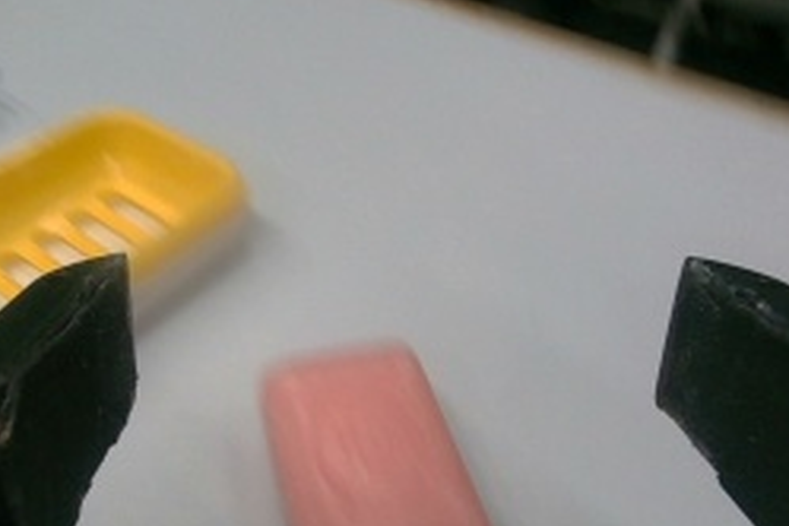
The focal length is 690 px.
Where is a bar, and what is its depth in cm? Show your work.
Location: (378, 476)
Edges: (284, 505), (460, 453)
Size in pixels = sqrt((460 - 284)^2 + (505 - 453)^2) = 184 px
Actual size ≈ 5.2 cm
Depth = focal length * actual size / size in pixels = 690 * 5.2 / 184 = 19.5 cm
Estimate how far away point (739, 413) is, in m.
0.081
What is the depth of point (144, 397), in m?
0.242
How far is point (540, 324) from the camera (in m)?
0.275
